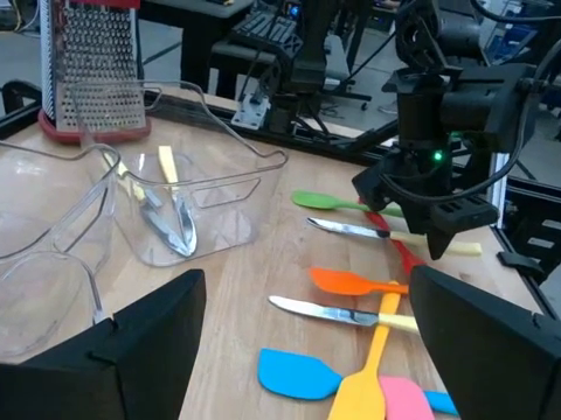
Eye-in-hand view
Operator: How far is the spot at (440, 368) from where the picture was taken?
a) 4.7 cm
b) 9.1 cm
Robot: b
Operator: What depth does the camera see the spot at (160, 355) at?
a) 13.9 cm
b) 7.4 cm
c) 4.0 cm
d) 2.1 cm
Robot: b
Operator: What distance is the spot at (173, 183) from the camera at?
a) 31.0 cm
b) 48.8 cm
c) 19.7 cm
Robot: a
Operator: Say which is more distant from the camera: the spot at (246, 356) or the spot at (43, 180).
a) the spot at (246, 356)
b) the spot at (43, 180)
Robot: b
Operator: From where this photo was taken, how far away is the spot at (393, 403)?
a) 4.2 cm
b) 29.2 cm
c) 8.0 cm
d) 15.3 cm
Robot: b
Operator: the depth at the spot at (340, 137)?
a) 43.1 cm
b) 69.3 cm
Robot: b
Operator: Based on this photo, what's the distance between the spot at (393, 403) and the spot at (160, 355)?
a) 6.4 cm
b) 13.2 cm
c) 27.2 cm
d) 56.4 cm
Robot: c
Operator: Say how far the spot at (440, 368) is from the spot at (43, 180).
a) 87.1 cm
b) 48.2 cm
c) 285.3 cm
d) 157.7 cm
Robot: b
